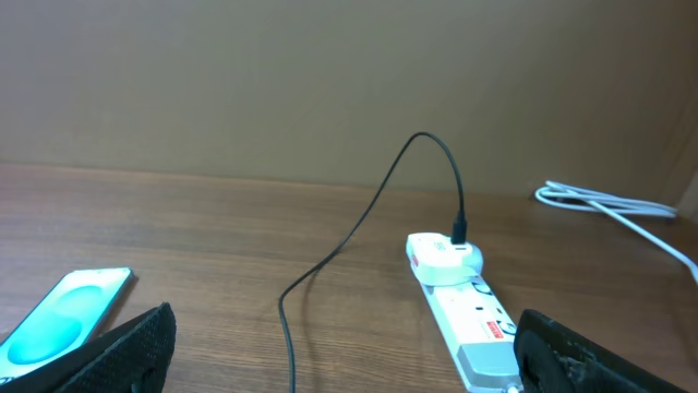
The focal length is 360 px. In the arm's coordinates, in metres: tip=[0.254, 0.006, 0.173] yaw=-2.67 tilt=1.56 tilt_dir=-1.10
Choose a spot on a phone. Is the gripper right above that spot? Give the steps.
Phone: at (61, 322)
Going straight down, the gripper lands: below the image
Offset right in the image ≈ -0.250 m
Offset up in the image ≈ 0.164 m
Image right, in the arm's axes = (cos(yaw), sin(yaw)) = (cos(-2.67), sin(-2.67)) = (-0.891, -0.454)
Image up, in the arm's axes = (-sin(yaw), cos(yaw)) = (0.454, -0.891)
Move = offset right × image right + offset up × image up = -0.250 × (-0.891, -0.454) + 0.164 × (0.454, -0.891) = (0.297, -0.033) m
Target = tip + move = (0.254, 0.006) + (0.297, -0.033) = (0.551, -0.027) m
Distance to move = √(0.297² + (-0.033)²) = 0.299 m
Lined up (within 0.02 m)? 0.299 ≥ 0.02, so no
